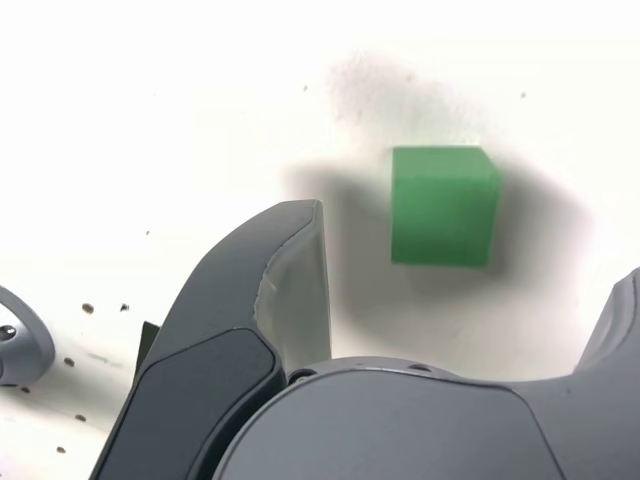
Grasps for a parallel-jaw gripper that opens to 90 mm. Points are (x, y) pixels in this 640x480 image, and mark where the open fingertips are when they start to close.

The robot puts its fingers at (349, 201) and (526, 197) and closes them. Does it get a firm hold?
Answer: Yes

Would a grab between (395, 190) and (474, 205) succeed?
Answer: No

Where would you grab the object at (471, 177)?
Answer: [[367, 192], [505, 197]]

